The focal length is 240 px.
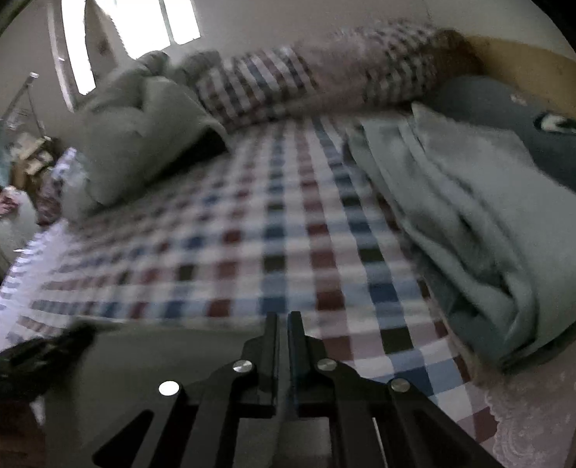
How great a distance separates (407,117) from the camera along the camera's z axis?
619 mm

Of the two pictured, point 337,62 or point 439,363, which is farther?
point 337,62

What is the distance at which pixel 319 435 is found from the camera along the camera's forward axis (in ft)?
0.334

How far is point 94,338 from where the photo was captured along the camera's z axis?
15.5cm

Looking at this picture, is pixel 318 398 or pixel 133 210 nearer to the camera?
pixel 318 398

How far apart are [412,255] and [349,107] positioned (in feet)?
1.917

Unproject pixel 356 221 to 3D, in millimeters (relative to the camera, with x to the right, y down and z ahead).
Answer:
(80, -15, 272)

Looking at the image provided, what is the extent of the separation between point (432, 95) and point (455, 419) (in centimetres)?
86.2

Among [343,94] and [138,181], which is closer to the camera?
[138,181]

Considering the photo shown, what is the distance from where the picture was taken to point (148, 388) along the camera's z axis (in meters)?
0.124

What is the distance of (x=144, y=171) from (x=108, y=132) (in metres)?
0.122

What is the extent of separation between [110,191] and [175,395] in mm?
512

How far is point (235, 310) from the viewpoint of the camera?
198 mm

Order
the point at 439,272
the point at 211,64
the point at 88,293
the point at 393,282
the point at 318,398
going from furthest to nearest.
the point at 211,64
the point at 88,293
the point at 393,282
the point at 439,272
the point at 318,398

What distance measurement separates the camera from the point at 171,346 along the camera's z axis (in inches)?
6.12

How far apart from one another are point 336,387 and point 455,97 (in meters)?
0.826

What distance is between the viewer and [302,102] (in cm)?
60.5

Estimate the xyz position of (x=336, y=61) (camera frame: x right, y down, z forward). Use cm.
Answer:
(14.3, -50.6, 55.1)

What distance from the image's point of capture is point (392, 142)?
0.798ft

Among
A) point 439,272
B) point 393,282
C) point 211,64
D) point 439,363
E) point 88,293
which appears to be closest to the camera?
point 439,363

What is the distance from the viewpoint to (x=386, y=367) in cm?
13.4

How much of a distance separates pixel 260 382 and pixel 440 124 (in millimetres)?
326

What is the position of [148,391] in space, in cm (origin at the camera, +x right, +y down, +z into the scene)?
(-10.1, 11.1, 12.2)
